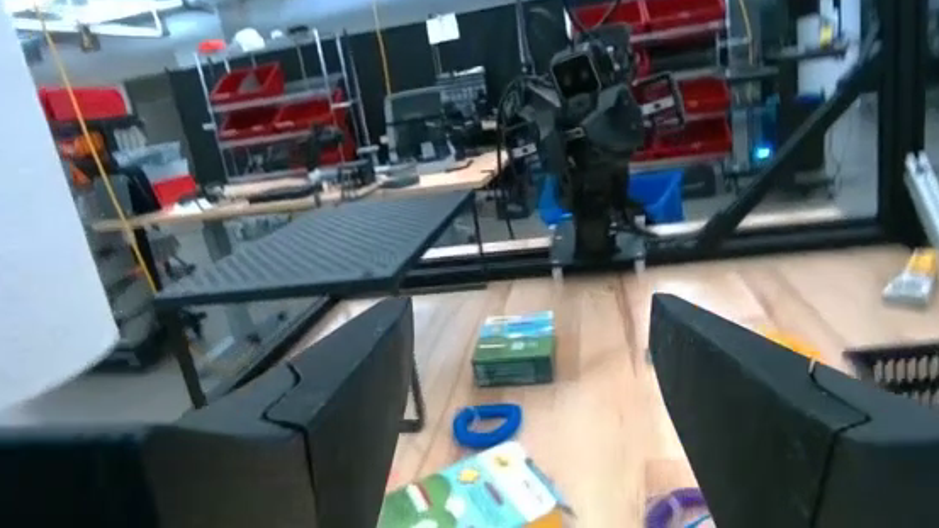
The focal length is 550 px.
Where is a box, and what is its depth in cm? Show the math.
Location: (517, 342)
Endpoints: (473, 351), (555, 346)
Size in the image = √((555 - 473)² + (351 - 346)²) = 82 px
Real size ≈ 7.5 cm
Distance from the camera = focal length × real size / size in the image = 550 × 7.5 / 82 = 50.3 cm
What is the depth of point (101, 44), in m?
4.259
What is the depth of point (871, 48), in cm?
61.5
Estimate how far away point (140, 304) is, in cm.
259.8
